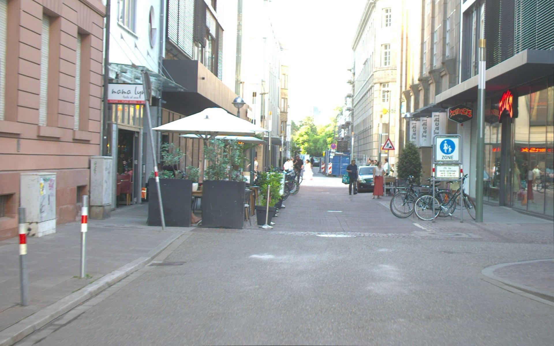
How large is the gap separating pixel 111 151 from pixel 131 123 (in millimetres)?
3235

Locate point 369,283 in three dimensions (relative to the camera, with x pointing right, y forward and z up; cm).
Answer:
(120, 1251, -144)

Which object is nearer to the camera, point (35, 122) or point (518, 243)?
point (35, 122)

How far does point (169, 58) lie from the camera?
105 ft

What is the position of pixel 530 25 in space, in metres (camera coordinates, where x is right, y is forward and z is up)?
(7.58, 29.36, 4.25)

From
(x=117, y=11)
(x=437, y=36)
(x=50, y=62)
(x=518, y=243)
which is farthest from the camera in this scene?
(x=437, y=36)

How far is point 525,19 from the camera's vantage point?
97.6ft

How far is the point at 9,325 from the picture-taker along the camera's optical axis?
880 centimetres

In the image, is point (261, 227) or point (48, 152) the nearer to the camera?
point (48, 152)

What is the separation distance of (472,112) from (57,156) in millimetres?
22030

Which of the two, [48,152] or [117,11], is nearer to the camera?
[48,152]

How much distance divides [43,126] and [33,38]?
64.6 inches

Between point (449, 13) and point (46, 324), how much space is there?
144 ft

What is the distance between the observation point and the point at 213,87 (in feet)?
111

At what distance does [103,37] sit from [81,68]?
7.29ft

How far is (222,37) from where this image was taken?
46.8 meters

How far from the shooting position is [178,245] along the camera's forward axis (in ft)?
56.4

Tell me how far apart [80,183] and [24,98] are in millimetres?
4030

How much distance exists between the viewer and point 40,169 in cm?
1767

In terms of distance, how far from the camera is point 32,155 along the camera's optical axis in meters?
17.1

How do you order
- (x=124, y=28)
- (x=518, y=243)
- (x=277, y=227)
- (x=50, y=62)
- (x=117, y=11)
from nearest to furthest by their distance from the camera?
1. (x=50, y=62)
2. (x=518, y=243)
3. (x=277, y=227)
4. (x=117, y=11)
5. (x=124, y=28)

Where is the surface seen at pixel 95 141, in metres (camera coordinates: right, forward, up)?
(-3.96, 21.81, 0.61)

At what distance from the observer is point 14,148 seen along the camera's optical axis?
16085 mm
